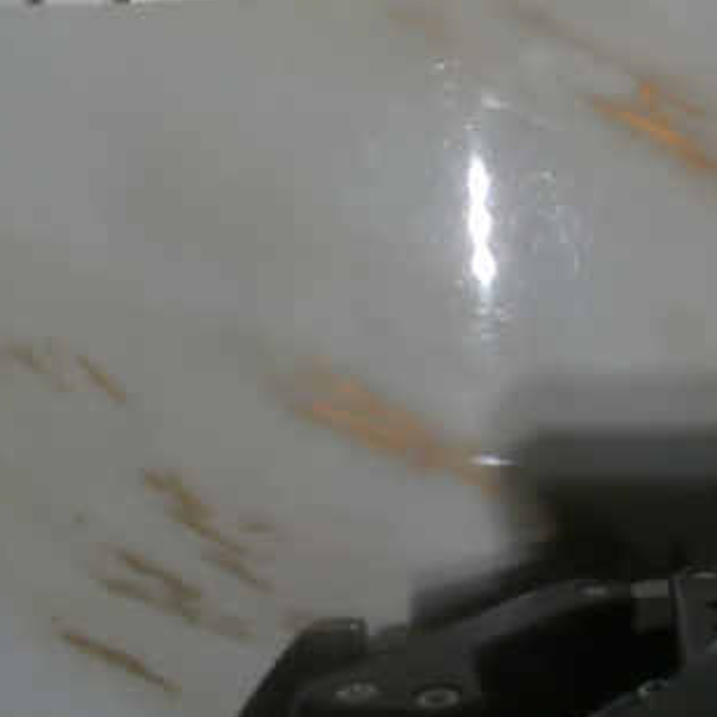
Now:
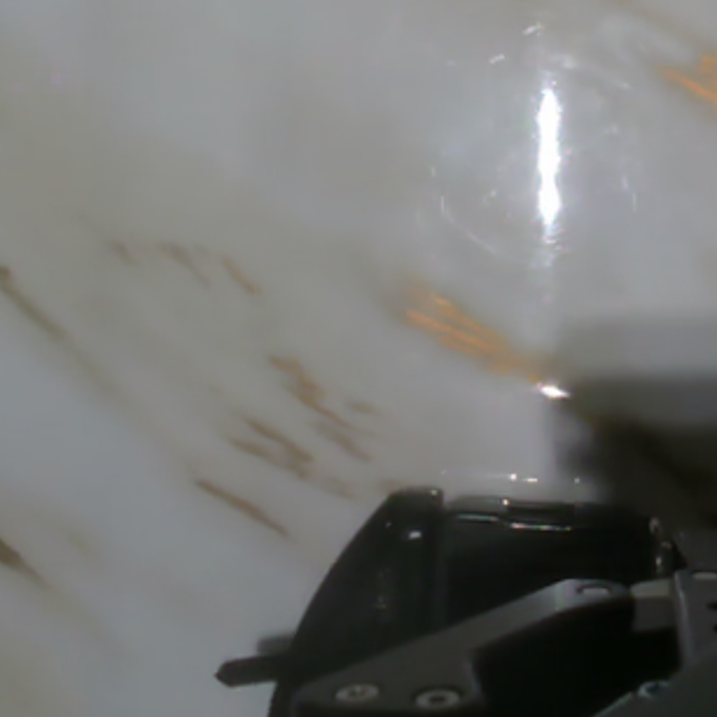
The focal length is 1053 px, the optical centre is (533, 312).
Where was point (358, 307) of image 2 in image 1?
[251, 405]
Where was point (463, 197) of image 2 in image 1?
[371, 265]
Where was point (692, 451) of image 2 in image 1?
[664, 552]
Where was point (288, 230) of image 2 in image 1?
[160, 317]
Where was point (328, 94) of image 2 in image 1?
[202, 153]
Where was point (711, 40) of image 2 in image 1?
[650, 68]
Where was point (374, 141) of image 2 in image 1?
[261, 205]
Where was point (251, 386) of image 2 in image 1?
[122, 511]
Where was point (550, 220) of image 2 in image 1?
[476, 287]
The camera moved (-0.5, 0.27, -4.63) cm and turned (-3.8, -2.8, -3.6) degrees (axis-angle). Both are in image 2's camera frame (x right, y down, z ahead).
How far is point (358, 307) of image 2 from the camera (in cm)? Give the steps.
In image 1: (251, 405)
Lens distortion: small
With the camera's turn undone = (251, 405) rotated by (3.8, 2.8, 3.6) degrees = (303, 318)
Parallax in x = 303 - 358 = -55 px
Pixels from centre = 303 - 533 = -230 px
Depth = (focal length * move right - pixels from centre * move ahead) / parallax = (1053 * (-0.5) - (-230) * (-4.63)) / (-55) = (-526.5 - 1064.9) / (-55) = -1591.4 / (-55) = 28.9 cm
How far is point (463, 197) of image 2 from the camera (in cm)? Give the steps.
In image 1: (371, 265)
Lens distortion: small
With the camera's turn undone = (371, 265) rotated by (3.8, 2.8, 3.6) degrees = (428, 187)
Parallax in x = 428 - 463 = -35 px
Pixels from centre = 428 - 533 = -105 px
Depth = (focal length * move right - pixels from centre * move ahead) / parallax = (1053 * (-0.5) - (-105) * (-4.63)) / (-35) = (-526.5 - 486.15) / (-35) = -1012.65 / (-35) = 28.9 cm
